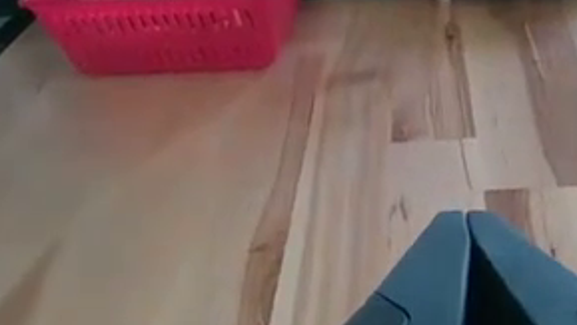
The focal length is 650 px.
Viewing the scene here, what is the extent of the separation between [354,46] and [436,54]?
0.174 ft

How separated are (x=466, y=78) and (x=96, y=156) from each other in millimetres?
203

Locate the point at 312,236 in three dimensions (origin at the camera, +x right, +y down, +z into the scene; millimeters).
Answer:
(11, 32, 285)

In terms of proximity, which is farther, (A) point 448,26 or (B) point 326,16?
(B) point 326,16

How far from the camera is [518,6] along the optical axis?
0.41 m

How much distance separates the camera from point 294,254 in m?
0.28

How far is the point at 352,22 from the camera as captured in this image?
432 mm

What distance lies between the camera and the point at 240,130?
356mm

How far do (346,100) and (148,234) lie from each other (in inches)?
5.00

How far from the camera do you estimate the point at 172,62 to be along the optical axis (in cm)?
40.7

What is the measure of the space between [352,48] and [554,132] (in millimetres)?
145

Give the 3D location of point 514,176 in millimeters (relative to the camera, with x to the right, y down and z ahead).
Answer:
(105, 7, 289)

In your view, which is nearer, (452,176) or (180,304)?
(180,304)

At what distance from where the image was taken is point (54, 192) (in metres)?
0.34

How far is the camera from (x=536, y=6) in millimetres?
410

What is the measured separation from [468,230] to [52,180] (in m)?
0.29

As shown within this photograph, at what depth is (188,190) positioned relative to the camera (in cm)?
32.5

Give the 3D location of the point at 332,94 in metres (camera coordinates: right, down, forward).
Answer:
(0.026, -0.039, 0.367)

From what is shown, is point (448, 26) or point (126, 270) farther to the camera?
point (448, 26)

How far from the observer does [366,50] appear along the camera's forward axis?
399 mm

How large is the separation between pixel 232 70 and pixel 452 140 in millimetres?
152

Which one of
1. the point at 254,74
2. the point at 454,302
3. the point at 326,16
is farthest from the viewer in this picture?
the point at 326,16

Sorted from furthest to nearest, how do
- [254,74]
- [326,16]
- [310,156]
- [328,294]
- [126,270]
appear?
1. [326,16]
2. [254,74]
3. [310,156]
4. [126,270]
5. [328,294]
